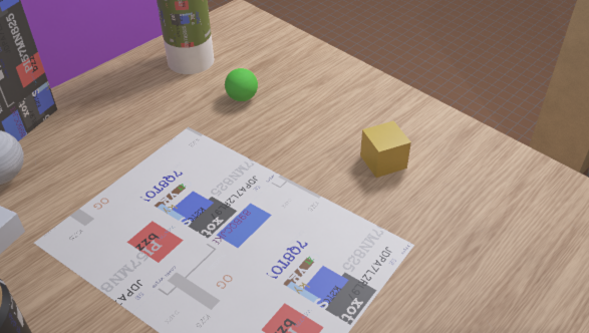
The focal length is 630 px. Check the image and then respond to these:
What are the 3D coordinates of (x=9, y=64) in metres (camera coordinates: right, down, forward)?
(-0.297, -0.106, 0.675)

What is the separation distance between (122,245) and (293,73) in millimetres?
321

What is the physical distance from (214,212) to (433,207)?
0.223 metres

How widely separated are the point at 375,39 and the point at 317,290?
82.47 inches

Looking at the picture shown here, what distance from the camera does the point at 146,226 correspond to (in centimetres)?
63.0

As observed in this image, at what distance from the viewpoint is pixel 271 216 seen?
63.7cm

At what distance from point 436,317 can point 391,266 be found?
0.213 feet

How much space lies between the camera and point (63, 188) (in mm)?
669

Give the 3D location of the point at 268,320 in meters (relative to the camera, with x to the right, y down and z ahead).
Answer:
(-0.022, 0.133, 0.551)

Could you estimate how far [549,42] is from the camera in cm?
252.7

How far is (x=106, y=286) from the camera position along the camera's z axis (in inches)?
22.82

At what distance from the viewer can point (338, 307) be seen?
55.9cm

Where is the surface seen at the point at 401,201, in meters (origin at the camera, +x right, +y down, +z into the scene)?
(0.111, 0.036, 0.650)

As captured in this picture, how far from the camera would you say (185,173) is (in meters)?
0.683

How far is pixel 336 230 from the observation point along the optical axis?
62.3cm

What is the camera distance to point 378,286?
0.575 metres
